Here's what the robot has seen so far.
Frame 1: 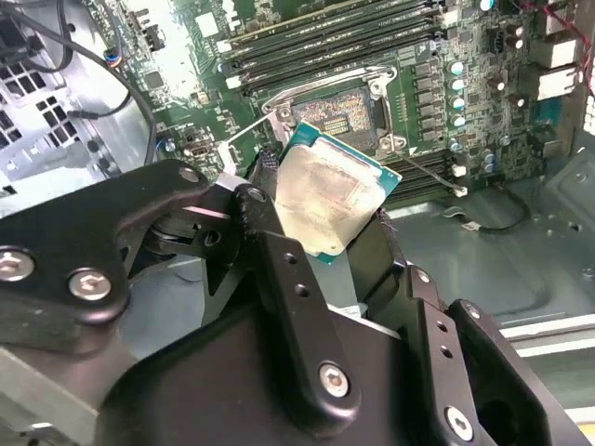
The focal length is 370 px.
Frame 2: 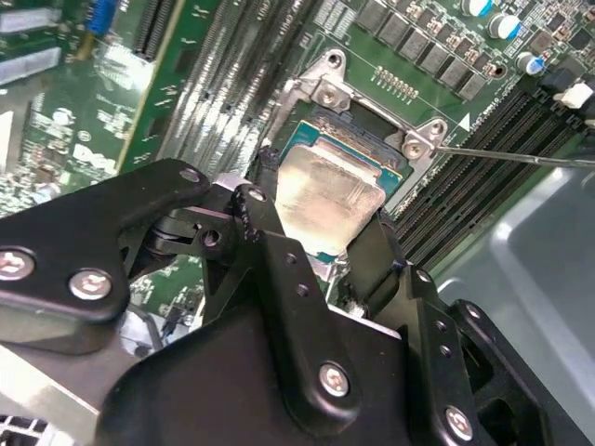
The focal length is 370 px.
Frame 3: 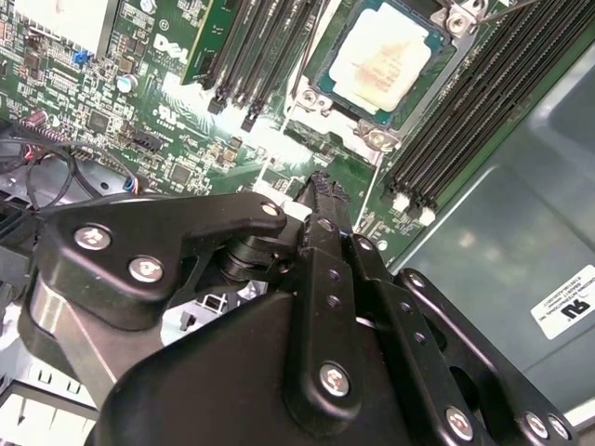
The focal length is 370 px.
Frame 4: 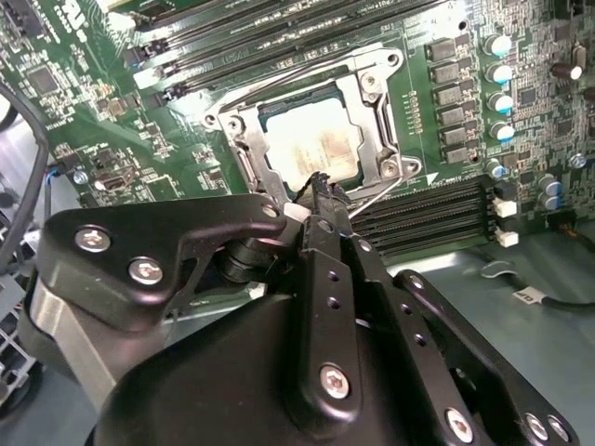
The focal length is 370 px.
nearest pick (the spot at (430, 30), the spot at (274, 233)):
The spot at (274, 233).
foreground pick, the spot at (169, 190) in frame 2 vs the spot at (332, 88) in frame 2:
The spot at (169, 190) in frame 2.
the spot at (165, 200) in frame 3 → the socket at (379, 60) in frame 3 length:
15.0 centimetres.
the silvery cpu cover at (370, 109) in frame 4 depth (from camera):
17.7 centimetres.
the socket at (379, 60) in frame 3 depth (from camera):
19.3 centimetres.
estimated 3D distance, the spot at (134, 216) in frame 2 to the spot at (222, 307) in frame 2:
3.2 centimetres.
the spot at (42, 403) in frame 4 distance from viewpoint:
23.2 centimetres.
